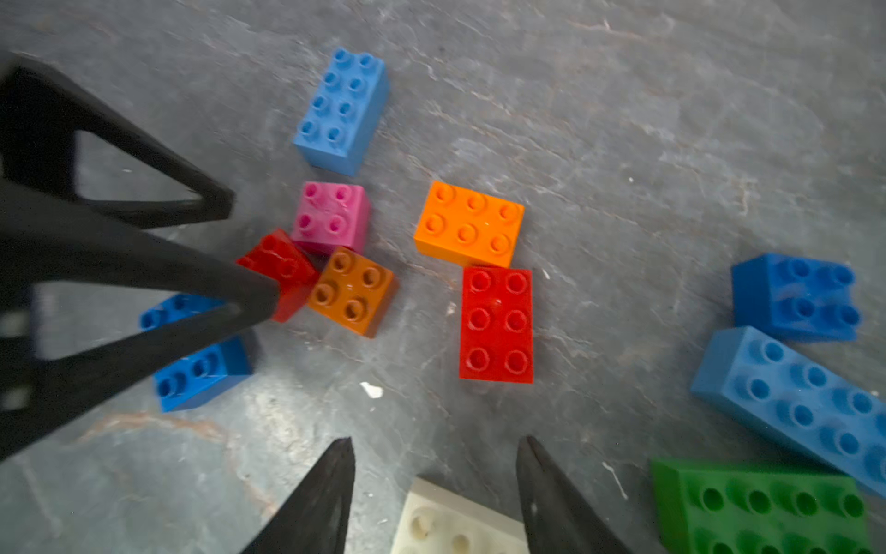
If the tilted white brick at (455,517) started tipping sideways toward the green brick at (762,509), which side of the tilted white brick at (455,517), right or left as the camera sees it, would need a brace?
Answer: Right.
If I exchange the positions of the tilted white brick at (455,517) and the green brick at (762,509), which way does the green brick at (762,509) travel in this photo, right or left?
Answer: Left.
